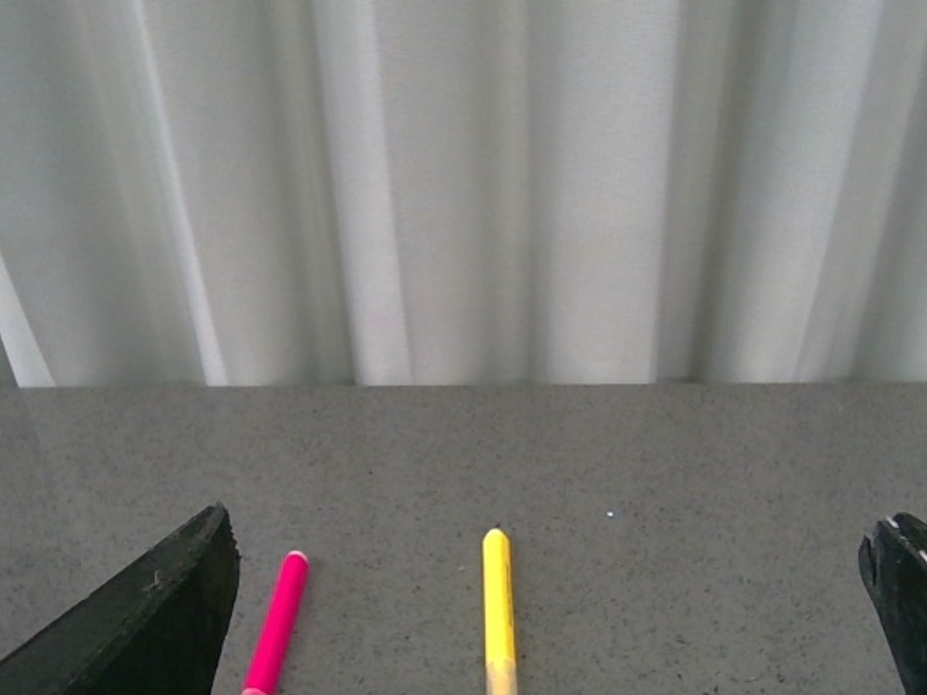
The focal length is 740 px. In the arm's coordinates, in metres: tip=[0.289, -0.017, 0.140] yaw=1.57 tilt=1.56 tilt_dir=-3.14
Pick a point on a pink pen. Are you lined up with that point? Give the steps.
Pink pen: pixel (268, 653)
Where the gripper would land if lowered straight down: below the picture
Error right in the picture ≈ -0.138 m
Error up in the picture ≈ 0.175 m
Picture right, in the arm's axes = (cos(yaw), sin(yaw)) = (cos(1.57), sin(1.57)) = (0.001, 1.000)
Picture up, in the arm's axes = (-sin(yaw), cos(yaw)) = (-1.000, 0.001)
Move = error right · picture right + error up · picture up = -0.138 · (0.001, 1.000) + 0.175 · (-1.000, 0.001) = (-0.175, -0.138) m
Target = tip + move = (0.289, -0.017) + (-0.175, -0.138) = (0.114, -0.155) m
Length of the move = √((-0.175)² + (-0.138)²) = 0.223 m
Lined up (within 0.02 m)? 0.223 ≥ 0.02, so no
